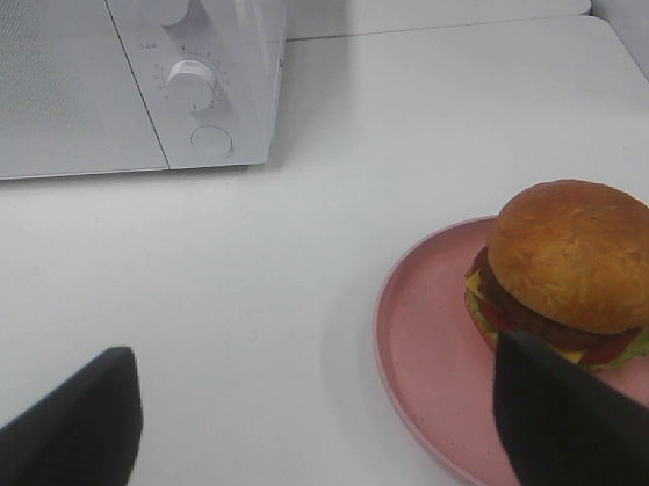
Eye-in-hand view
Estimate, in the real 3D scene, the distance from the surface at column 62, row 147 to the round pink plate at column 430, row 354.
36 cm.
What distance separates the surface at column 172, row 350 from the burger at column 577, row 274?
26 cm.
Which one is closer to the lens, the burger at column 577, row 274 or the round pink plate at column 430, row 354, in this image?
The burger.
